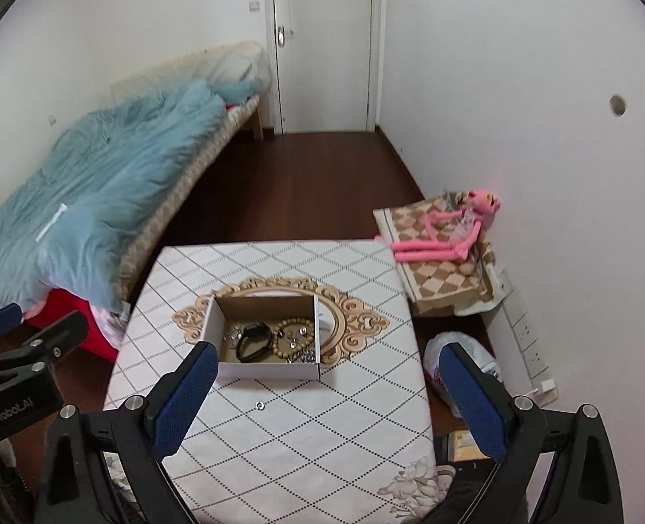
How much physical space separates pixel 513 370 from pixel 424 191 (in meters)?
1.058

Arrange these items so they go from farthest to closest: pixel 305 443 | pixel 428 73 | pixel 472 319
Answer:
pixel 428 73 → pixel 472 319 → pixel 305 443

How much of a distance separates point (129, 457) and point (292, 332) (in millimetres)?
427

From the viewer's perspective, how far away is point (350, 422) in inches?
13.94

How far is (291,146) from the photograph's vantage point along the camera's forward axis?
2.141 m

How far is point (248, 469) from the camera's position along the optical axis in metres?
0.299

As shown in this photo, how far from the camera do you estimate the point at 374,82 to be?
199.0 cm

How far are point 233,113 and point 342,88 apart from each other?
43.80 inches

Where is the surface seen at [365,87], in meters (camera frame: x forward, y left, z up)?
(2.030, -0.369, 1.536)

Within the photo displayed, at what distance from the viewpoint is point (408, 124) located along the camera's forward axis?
5.062 ft

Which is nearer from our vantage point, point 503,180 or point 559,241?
point 559,241

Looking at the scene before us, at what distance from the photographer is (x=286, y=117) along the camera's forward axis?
2246 millimetres

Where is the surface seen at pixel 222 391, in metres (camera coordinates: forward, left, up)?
(0.387, 0.163, -0.208)

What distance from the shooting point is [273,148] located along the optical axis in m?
2.128

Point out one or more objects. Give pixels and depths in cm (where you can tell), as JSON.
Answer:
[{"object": "wooden bead bracelet", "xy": [293, 336]}, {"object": "blue duvet", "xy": [86, 196]}, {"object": "wall power strip", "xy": [525, 338], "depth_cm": 60.5}, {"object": "small ring", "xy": [259, 405]}, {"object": "white patterned table", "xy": [352, 431], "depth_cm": 34.3}, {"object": "open cardboard box", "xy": [303, 372], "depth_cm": 37.5}]

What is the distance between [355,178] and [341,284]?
4.439ft

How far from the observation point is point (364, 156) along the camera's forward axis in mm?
1988
